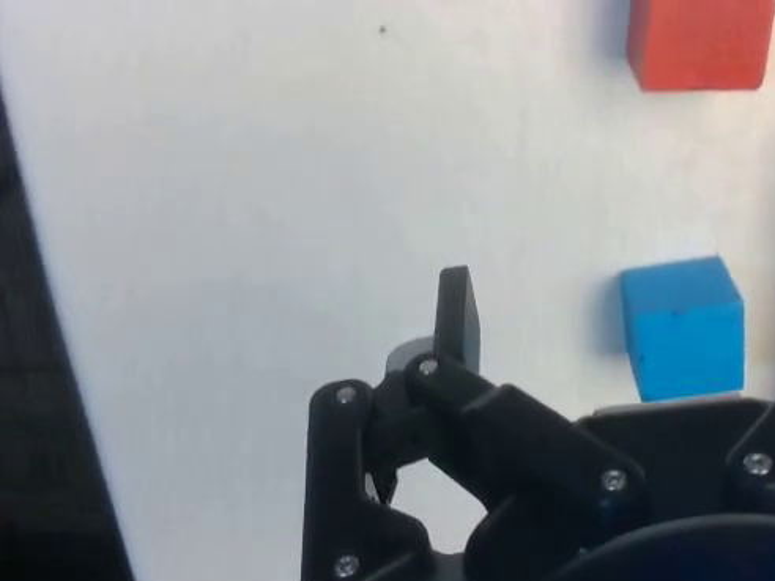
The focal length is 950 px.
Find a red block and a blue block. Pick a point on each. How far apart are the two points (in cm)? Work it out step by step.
Red block: pixel (684, 43), depth ≈ 36.7 cm
Blue block: pixel (684, 314), depth ≈ 43.5 cm
Offset across the image ≈ 9.8 cm
Depth offset = 43.5 − 36.7 = 6.8 cm
Total distance = √(offset across the image² + depth offset²) = √(9.8² + 6.8²) = 11.9 cm
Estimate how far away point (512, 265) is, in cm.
47.4
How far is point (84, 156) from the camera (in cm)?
44.0
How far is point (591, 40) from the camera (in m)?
0.415
